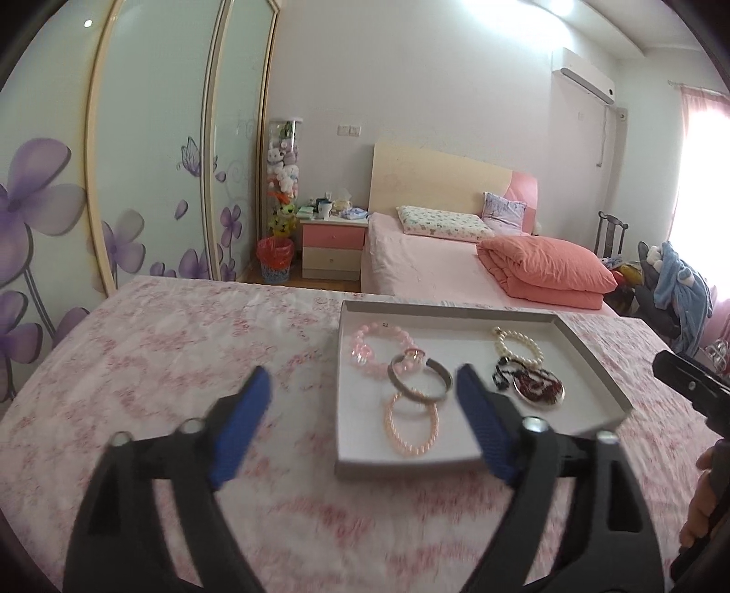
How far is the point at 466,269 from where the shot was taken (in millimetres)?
1390

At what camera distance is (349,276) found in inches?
80.80

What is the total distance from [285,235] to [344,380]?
75.81 inches

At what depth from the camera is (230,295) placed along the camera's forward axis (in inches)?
15.09

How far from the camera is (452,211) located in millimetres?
2116

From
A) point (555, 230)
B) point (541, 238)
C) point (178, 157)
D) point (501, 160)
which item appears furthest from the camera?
point (555, 230)

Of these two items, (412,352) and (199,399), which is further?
(412,352)

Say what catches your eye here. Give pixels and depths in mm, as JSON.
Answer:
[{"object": "pink nightstand", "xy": [333, 249], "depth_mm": 1955}, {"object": "patterned pillow", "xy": [443, 221], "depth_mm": 1815}, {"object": "red bin", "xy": [275, 258], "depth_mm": 1842}, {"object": "bed", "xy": [424, 265], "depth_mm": 1358}, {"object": "folded coral quilt", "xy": [548, 269], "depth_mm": 1065}, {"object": "pale headboard", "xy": [434, 183], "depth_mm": 2014}]

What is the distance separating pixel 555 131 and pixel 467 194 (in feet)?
3.945

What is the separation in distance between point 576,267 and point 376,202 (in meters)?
1.490

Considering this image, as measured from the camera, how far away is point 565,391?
262 millimetres

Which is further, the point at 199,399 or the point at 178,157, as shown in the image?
the point at 178,157

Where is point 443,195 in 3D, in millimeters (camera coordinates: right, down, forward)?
(633, -814, 2058)

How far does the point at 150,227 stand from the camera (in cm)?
83.7

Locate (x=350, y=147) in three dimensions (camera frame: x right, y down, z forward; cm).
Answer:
(-10.4, -115.5, 193.8)

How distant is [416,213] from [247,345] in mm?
1779

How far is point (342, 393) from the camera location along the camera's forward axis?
0.249m

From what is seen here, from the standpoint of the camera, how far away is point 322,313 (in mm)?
371
